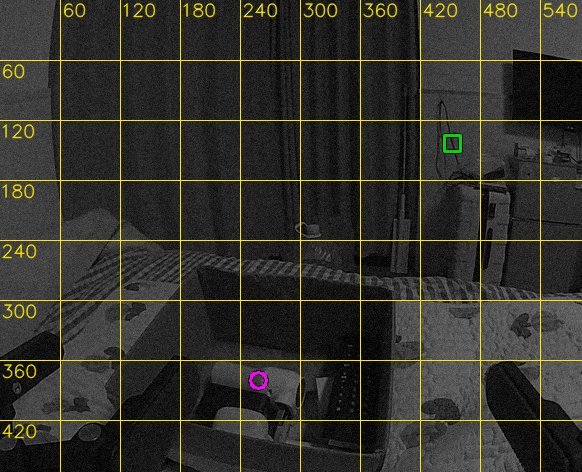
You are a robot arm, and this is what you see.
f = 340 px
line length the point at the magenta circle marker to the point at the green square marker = 1.937 m.
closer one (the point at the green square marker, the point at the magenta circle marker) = The point at the magenta circle marker.
